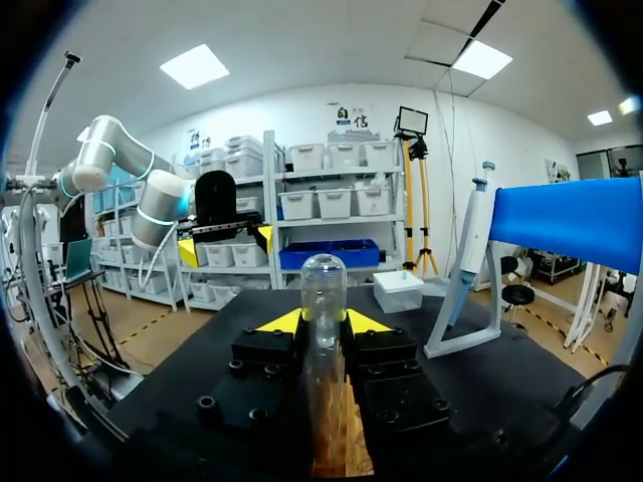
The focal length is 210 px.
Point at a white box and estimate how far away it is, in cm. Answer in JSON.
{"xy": [334, 200], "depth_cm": 169.2}
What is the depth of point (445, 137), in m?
2.16
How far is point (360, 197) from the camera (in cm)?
170.6
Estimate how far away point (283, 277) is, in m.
1.94
